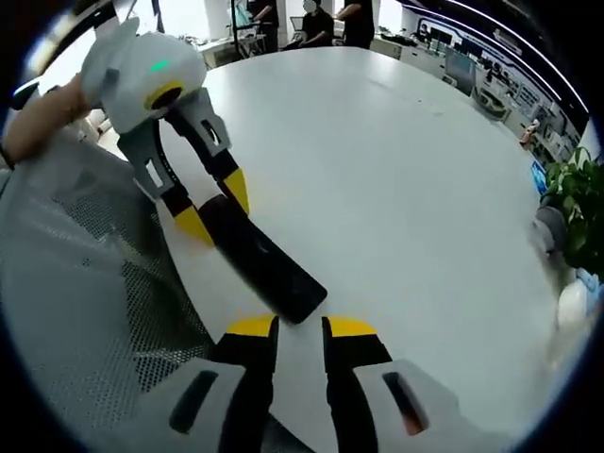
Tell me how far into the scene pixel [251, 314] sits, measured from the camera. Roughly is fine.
15 cm
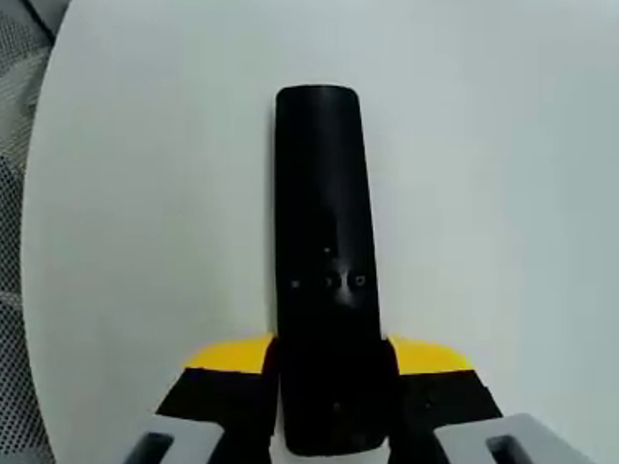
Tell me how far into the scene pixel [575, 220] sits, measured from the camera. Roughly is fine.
14 cm
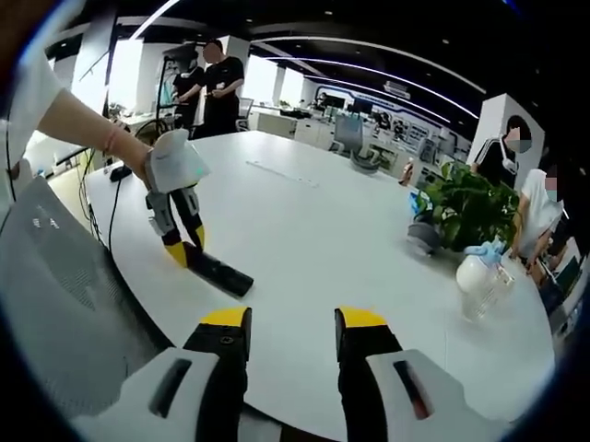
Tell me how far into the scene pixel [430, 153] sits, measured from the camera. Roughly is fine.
262 cm
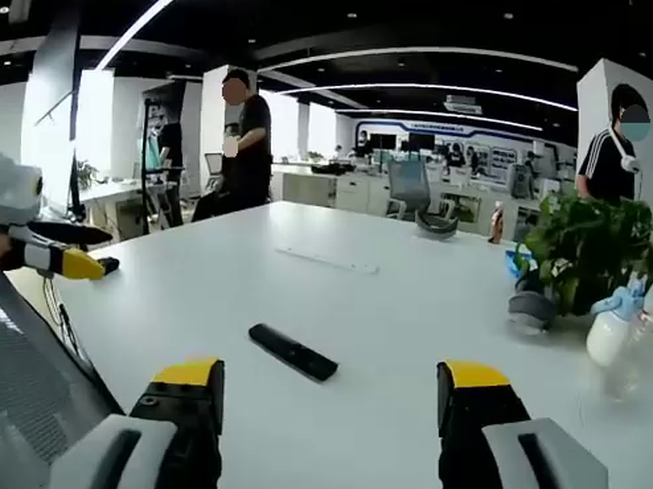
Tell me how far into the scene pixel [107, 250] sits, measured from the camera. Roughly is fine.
70 cm
